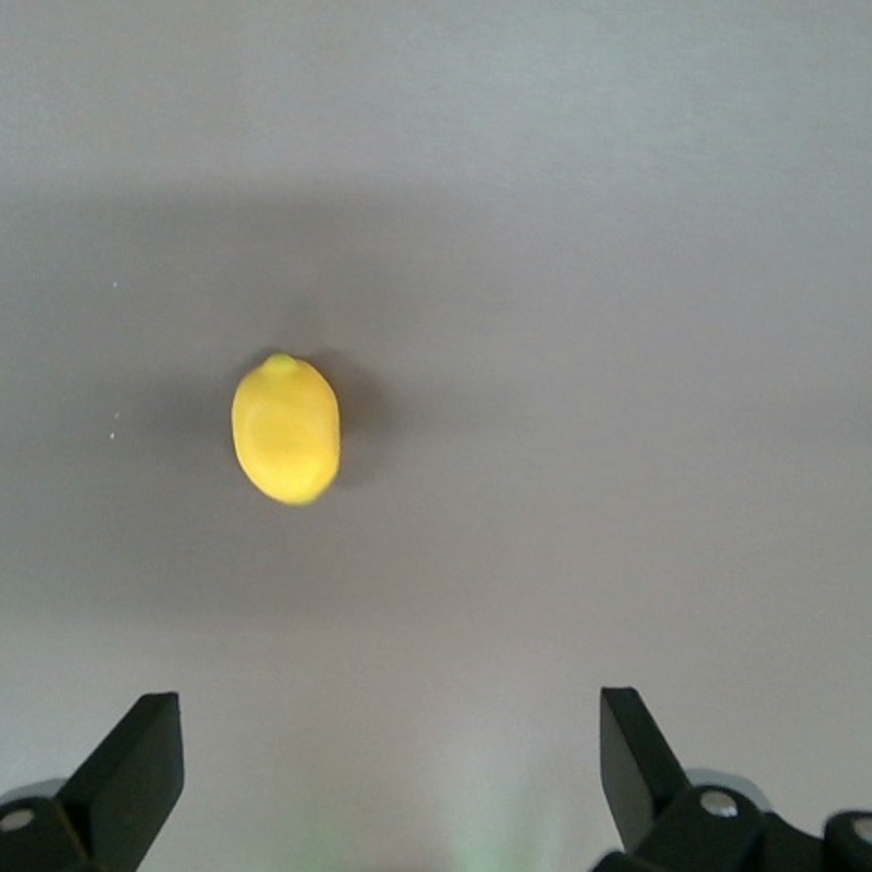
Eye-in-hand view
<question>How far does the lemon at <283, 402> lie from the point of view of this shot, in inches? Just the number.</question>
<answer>15.7</answer>
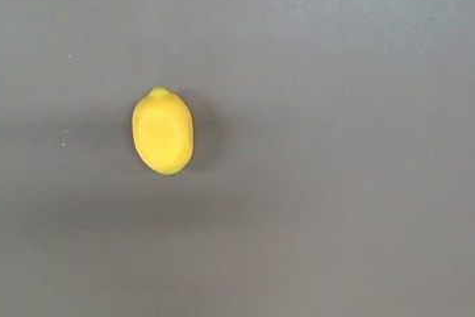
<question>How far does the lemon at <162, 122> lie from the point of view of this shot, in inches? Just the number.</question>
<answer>20.2</answer>
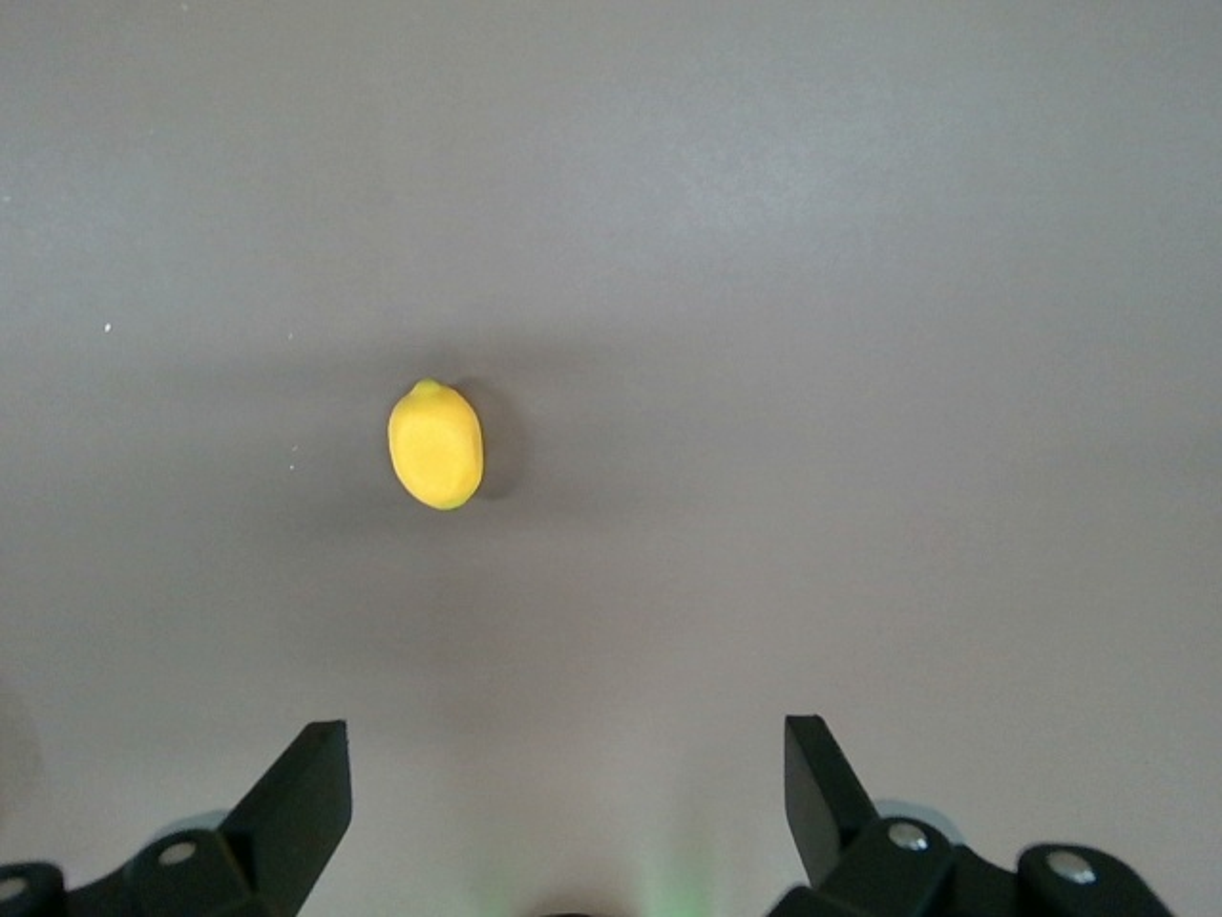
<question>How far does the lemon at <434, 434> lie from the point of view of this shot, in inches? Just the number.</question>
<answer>19.5</answer>
